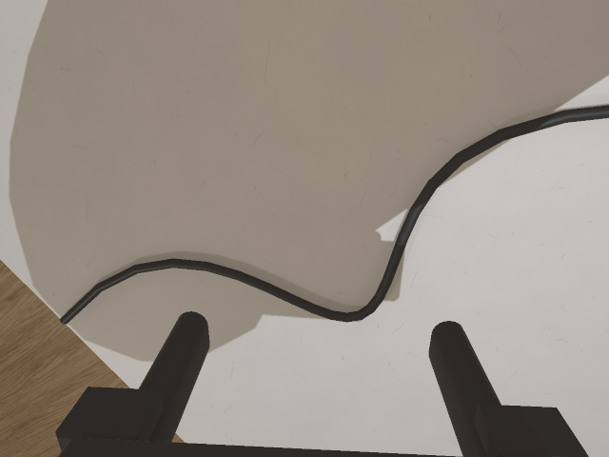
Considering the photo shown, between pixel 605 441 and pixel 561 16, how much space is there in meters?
0.301

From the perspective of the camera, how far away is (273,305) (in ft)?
0.982

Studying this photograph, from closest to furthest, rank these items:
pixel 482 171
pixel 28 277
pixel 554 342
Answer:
pixel 482 171
pixel 554 342
pixel 28 277

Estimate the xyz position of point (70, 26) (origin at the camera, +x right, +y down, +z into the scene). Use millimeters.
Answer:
(-138, -119, 241)

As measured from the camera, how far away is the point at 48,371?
125.7 cm

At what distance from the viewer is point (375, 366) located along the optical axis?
308 millimetres

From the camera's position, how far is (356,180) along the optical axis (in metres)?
0.254

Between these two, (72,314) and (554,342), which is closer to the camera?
(554,342)

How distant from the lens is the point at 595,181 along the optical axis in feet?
0.771

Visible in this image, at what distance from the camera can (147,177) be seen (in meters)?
0.272

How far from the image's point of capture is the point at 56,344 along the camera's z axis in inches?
47.45

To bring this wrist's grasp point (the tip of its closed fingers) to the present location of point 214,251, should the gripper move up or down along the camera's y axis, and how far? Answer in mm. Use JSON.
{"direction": "up", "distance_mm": 31}

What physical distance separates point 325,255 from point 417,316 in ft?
0.257

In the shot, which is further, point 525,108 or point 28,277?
point 28,277

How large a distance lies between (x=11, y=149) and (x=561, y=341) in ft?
1.304

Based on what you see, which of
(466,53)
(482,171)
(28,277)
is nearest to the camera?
(466,53)

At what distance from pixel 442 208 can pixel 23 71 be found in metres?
0.276

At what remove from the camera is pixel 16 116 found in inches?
10.55

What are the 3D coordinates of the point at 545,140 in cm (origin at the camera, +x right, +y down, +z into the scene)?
(13.6, -5.0, 23.0)

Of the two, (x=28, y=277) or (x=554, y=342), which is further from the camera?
(x=28, y=277)

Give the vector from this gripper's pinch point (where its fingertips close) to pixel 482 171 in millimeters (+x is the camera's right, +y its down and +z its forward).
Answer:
(100, -81, 63)

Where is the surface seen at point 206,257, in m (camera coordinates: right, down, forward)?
(-0.070, 0.021, 0.291)

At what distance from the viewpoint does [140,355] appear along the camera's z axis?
0.337 m

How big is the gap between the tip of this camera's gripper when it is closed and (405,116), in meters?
0.136

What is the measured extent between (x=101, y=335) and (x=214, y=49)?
0.244 m

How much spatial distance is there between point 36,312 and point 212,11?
4.052 ft

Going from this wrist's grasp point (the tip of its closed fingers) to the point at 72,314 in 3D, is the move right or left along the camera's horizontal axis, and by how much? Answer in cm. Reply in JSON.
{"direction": "left", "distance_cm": 18.8}
